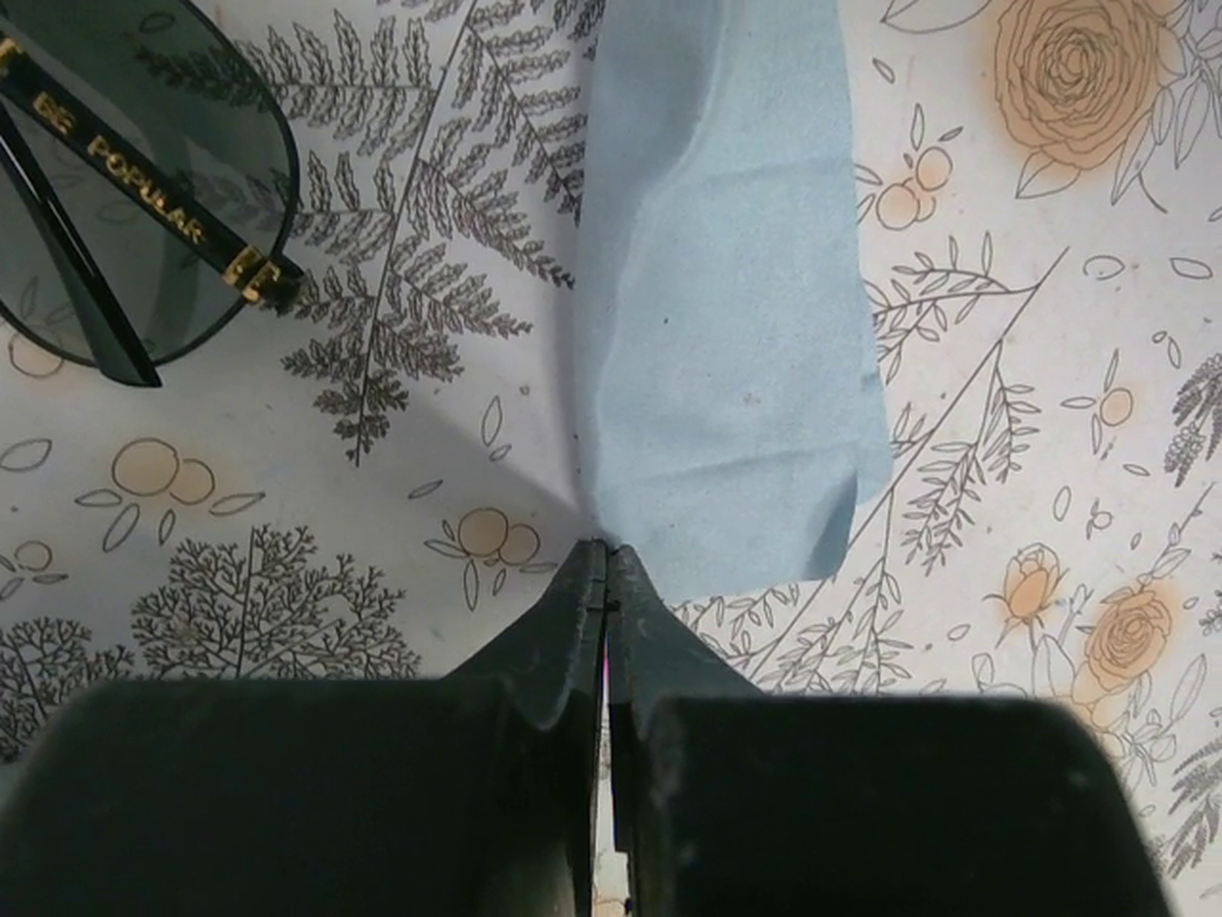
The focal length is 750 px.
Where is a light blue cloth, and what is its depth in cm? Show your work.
Position in the image: (732, 419)
Opposite edges: (575, 308), (858, 275)
Size in the image = √((858 − 575)² + (308 − 275)²) = 285 px
Physical size ≈ 5.8 cm
Distance = focal length × physical size ÷ size in the image = 750 × 5.8 ÷ 285 = 15.3 cm
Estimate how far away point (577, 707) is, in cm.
7.1
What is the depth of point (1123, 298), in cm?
16.8
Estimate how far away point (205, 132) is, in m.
0.12
